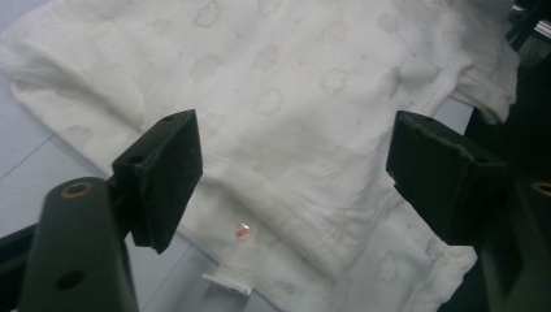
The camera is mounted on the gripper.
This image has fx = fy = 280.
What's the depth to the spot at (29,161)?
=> ~140mm
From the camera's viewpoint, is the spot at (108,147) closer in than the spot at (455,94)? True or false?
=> True
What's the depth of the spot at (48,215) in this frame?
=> ~63mm
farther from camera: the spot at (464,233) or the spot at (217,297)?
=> The spot at (217,297)
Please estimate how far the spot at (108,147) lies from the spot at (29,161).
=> ~38mm
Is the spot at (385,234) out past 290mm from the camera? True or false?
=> False
